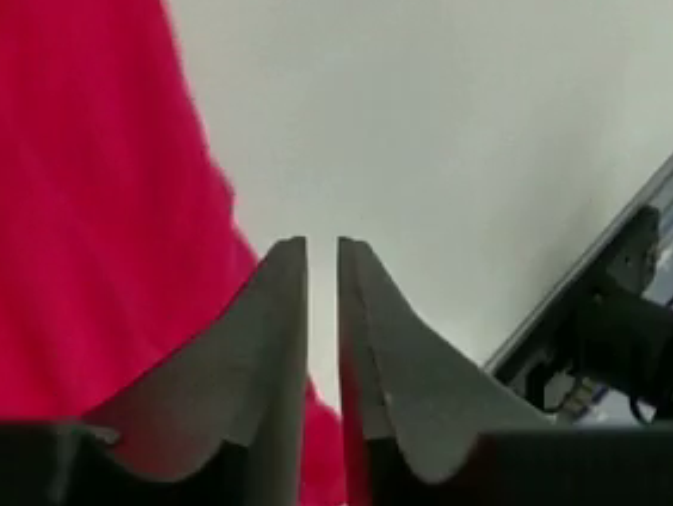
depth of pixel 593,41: 50 cm
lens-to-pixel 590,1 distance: 49 cm
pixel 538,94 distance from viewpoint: 47 cm
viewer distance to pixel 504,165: 47 cm
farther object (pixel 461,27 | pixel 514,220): pixel 514,220
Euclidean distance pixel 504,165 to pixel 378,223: 10 cm
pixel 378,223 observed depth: 40 cm
